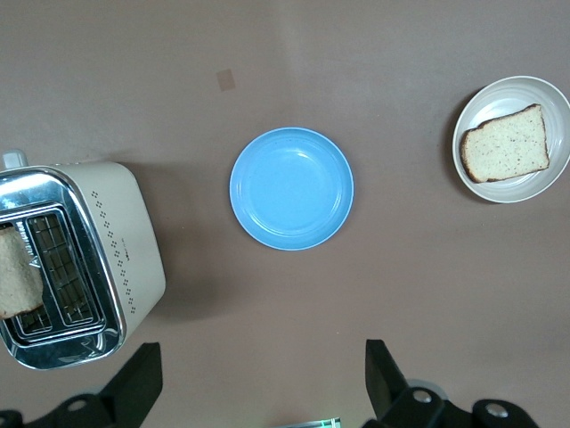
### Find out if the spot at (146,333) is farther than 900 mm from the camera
No

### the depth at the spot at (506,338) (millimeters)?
641 mm

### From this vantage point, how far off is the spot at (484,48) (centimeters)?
54.2 cm

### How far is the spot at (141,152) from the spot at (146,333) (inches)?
12.7 in

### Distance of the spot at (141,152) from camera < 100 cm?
Yes

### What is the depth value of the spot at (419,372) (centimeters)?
65.1 cm

